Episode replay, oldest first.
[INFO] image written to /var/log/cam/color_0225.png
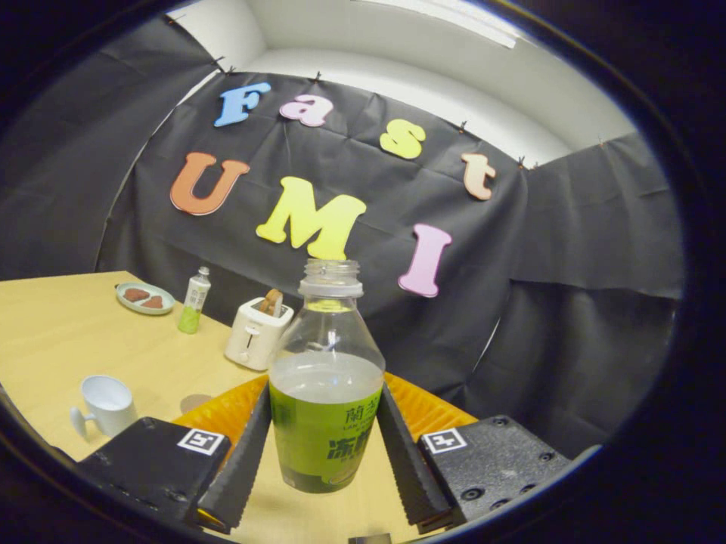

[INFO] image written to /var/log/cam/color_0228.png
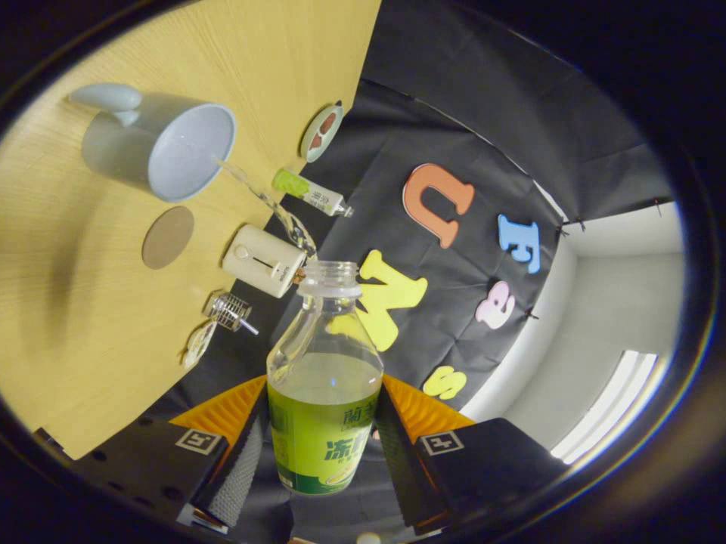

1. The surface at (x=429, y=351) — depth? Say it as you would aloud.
one hundred centimetres
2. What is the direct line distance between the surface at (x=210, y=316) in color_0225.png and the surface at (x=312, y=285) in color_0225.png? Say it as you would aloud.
eighty-five centimetres
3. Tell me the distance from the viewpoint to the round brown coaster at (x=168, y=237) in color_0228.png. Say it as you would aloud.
twenty-six centimetres
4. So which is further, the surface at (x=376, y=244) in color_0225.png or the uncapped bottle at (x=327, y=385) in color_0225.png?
the surface at (x=376, y=244) in color_0225.png
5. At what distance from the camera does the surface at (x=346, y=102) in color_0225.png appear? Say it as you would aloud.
eighty-nine centimetres
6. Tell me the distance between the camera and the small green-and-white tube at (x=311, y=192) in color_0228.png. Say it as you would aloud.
fifty-one centimetres
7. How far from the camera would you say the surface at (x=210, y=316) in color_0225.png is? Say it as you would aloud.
seventy-six centimetres
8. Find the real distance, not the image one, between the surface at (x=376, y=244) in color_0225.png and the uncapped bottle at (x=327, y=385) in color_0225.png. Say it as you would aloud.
eighty-two centimetres
